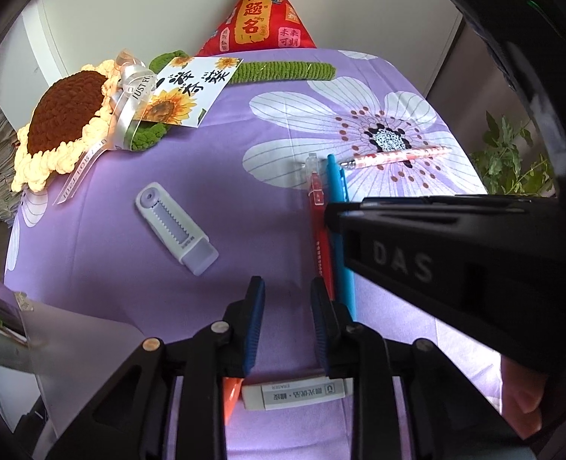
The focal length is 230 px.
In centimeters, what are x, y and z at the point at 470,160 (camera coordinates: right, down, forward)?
(36.3, -13.5, 32.1)

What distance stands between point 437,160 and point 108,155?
33.2 cm

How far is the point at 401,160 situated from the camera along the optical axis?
0.594 ft

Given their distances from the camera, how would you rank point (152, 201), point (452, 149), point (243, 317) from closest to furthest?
point (243, 317), point (152, 201), point (452, 149)

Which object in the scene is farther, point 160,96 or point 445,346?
point 160,96

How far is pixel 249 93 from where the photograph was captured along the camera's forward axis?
21.1cm

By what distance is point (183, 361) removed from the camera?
2.70 inches

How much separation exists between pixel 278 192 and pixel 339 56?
262mm

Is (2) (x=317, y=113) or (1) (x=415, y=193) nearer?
(1) (x=415, y=193)

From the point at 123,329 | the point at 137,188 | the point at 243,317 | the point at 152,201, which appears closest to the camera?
the point at 243,317

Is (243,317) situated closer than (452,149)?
Yes

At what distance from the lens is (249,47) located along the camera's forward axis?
0.944 ft

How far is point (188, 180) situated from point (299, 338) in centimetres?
13.6

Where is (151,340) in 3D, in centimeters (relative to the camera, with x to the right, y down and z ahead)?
(-5.1, 4.3, 7.1)

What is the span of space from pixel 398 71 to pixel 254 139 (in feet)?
0.901

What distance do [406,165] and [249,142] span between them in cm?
13.9

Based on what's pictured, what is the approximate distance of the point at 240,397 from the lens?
106mm

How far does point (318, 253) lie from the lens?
14.1 centimetres

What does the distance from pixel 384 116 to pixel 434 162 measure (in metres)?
0.072

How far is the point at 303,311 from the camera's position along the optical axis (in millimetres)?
130

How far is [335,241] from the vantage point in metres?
0.139

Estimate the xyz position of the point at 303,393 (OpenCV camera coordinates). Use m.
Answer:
(0.010, 0.088, 0.101)

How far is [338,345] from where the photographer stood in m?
0.076
